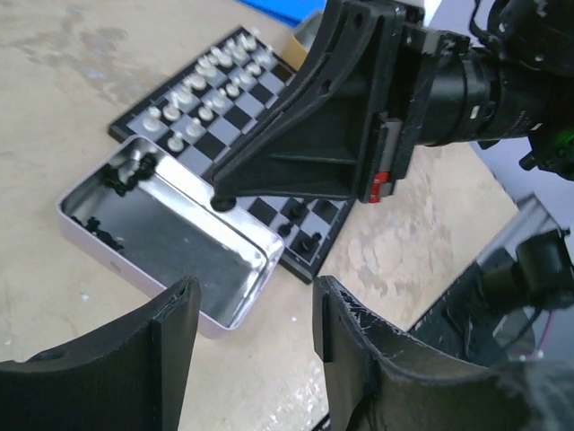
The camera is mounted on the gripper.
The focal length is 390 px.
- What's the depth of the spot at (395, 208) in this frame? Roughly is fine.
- 57 cm
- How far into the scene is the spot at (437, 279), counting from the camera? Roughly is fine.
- 55 cm
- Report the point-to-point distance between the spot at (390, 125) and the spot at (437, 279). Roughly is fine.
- 41 cm
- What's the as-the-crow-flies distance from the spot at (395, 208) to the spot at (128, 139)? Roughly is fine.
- 38 cm
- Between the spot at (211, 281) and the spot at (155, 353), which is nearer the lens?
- the spot at (155, 353)
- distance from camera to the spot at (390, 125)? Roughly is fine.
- 19 cm
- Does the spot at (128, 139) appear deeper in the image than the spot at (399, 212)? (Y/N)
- N
